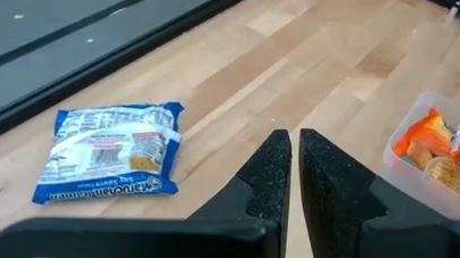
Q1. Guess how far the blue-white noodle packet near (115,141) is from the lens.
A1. 37.1 centimeters

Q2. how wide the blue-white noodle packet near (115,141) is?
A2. 12.4 centimeters

